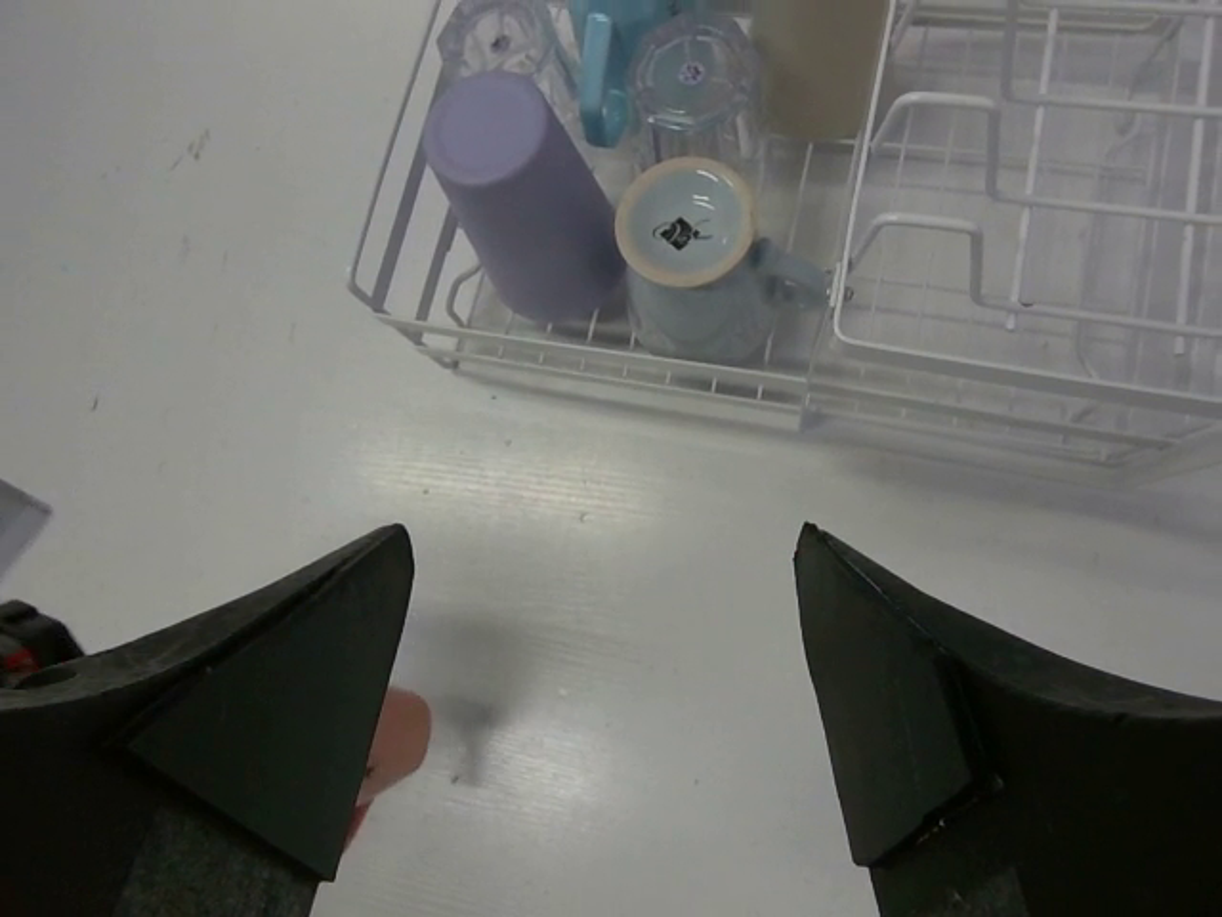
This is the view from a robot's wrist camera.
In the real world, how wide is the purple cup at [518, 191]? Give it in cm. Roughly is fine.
7 centimeters.
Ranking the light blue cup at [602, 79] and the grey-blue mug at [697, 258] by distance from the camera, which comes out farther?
The light blue cup.
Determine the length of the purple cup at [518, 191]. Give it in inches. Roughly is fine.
6 inches.
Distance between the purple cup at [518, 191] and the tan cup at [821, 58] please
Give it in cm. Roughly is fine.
18 centimeters.
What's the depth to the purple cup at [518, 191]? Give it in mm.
339 millimeters.
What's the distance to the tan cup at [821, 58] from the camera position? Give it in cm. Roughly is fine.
38 centimeters.
